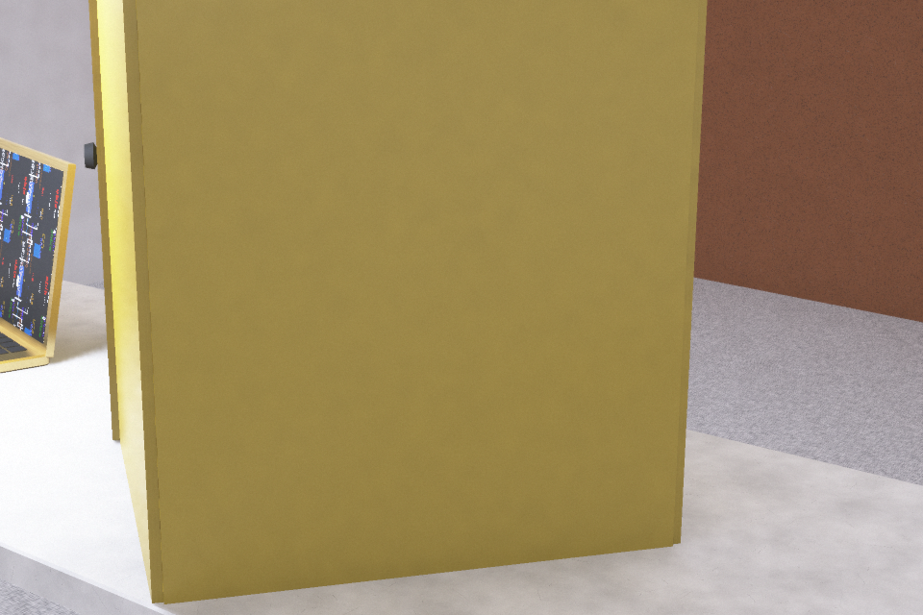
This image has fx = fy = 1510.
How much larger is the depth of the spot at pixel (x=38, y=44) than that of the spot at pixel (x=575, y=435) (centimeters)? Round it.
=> 378 centimeters
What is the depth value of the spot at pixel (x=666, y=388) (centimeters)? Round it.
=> 105 centimeters
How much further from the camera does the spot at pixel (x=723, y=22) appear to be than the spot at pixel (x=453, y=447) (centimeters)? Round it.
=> 400 centimeters
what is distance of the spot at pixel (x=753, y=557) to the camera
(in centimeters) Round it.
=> 106 centimeters
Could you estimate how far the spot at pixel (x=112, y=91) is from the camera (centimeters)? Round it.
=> 106 centimeters
